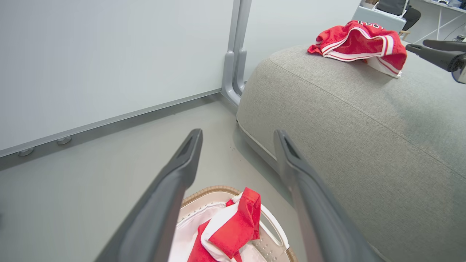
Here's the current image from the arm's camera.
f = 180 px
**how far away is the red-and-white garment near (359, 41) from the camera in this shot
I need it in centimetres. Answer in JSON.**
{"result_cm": 37.6}

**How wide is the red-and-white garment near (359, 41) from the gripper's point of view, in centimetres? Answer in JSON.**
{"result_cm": 8.8}

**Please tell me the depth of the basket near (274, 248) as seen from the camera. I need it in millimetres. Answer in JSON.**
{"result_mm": 324}

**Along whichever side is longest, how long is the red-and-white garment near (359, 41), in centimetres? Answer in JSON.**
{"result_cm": 18.7}

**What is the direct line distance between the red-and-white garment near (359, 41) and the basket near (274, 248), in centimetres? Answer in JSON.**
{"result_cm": 47.0}

